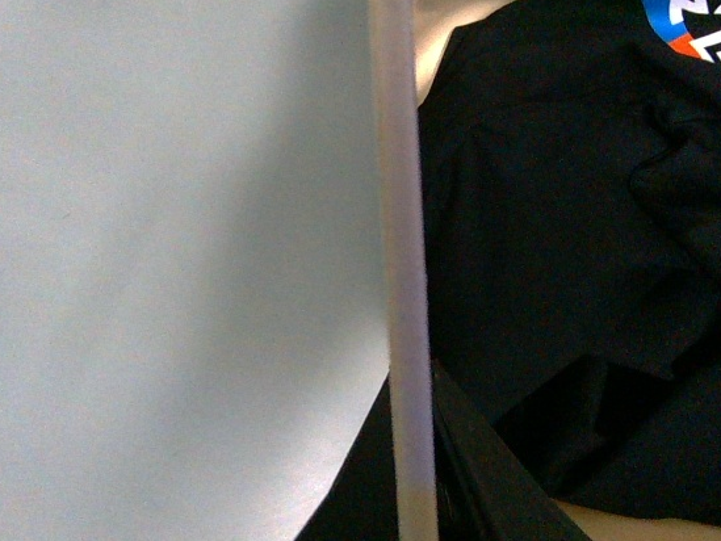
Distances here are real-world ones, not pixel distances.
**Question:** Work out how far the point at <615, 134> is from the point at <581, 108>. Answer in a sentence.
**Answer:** A straight line from the point at <615, 134> to the point at <581, 108> would be 0.019m long.

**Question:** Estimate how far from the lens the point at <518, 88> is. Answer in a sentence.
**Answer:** Judging by eye, the point at <518, 88> is 0.237m from the camera.

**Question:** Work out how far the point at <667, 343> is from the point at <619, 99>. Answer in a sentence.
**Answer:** Taking depth into account, the point at <667, 343> and the point at <619, 99> are 0.111m apart.

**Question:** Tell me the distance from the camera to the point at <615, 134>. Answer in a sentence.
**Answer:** Seen from the camera, the point at <615, 134> lies at a depth of 0.236m.

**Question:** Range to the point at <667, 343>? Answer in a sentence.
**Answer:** Relative to the camera, the point at <667, 343> sits at a depth of 0.227m.

